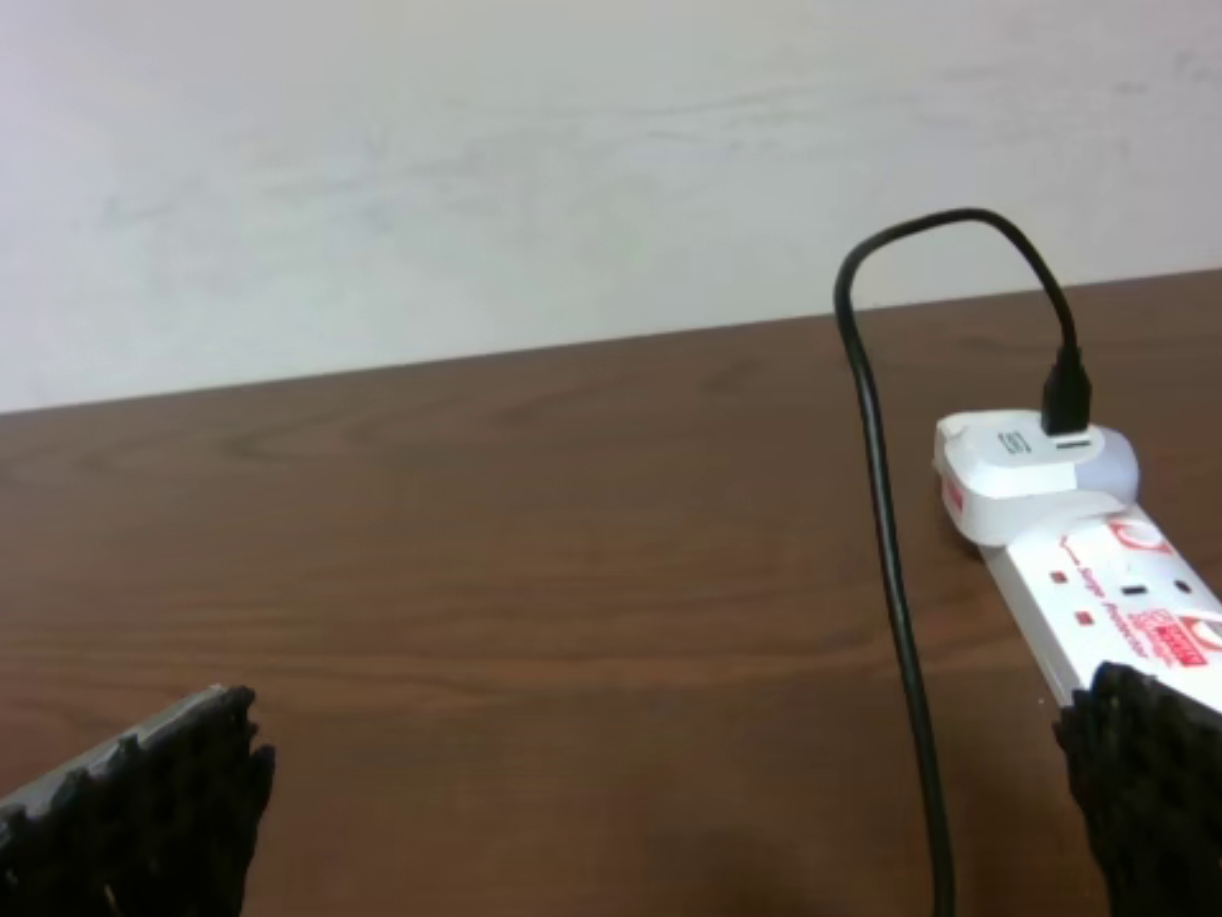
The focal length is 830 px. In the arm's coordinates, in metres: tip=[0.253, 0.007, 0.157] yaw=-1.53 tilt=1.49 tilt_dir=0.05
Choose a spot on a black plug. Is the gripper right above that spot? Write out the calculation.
Black plug: pixel (1065, 408)
Where the gripper would land: below the image
Error right in the image ≈ 0.152 m
Error up in the image ≈ 0.227 m
Image right, in the arm's axes = (cos(yaw), sin(yaw)) = (cos(-1.53), sin(-1.53)) = (0.041, -0.999)
Image up, in the arm's axes = (-sin(yaw), cos(yaw)) = (0.999, 0.041)
Move = error right · image right + error up · image up = 0.152 · (0.041, -0.999) + 0.227 · (0.999, 0.041) = (0.233, -0.143) m
Goal = tip + move = (0.253, 0.007) + (0.233, -0.143) = (0.486, -0.136) m
Length of the move = √(0.233² + (-0.143)²) = 0.273 m
Lined up (within 0.02 m)? 0.273 ≥ 0.02, so no
